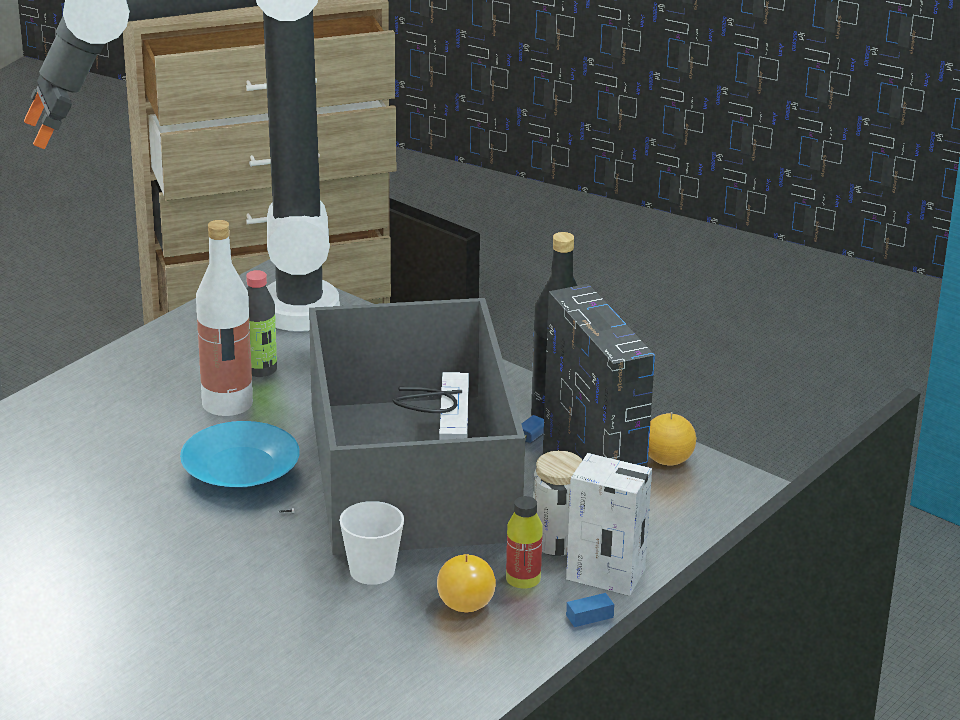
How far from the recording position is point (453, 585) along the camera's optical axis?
284.6 centimetres

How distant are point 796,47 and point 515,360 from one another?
1.06 metres

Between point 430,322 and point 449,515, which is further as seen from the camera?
point 430,322

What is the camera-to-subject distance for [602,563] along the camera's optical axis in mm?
2912

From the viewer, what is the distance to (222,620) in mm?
2862

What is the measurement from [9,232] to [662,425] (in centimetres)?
288.8

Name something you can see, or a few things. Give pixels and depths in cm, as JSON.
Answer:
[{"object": "cup", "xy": [372, 540], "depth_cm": 288.1}, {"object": "box", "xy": [608, 523], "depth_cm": 287.6}]

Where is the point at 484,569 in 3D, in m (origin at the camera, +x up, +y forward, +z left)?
(-0.272, 2.860, -0.006)

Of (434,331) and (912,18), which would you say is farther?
(912,18)

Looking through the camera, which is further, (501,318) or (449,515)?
(501,318)

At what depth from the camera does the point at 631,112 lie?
5.68 m

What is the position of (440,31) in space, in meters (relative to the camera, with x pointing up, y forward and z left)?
(0.870, 5.836, 0.105)

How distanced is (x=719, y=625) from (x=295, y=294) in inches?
42.12

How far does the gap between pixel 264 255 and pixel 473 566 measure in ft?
6.86

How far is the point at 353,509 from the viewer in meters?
2.94

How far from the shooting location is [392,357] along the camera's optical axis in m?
3.27

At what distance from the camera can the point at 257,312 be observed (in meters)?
3.32

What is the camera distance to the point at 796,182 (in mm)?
5548
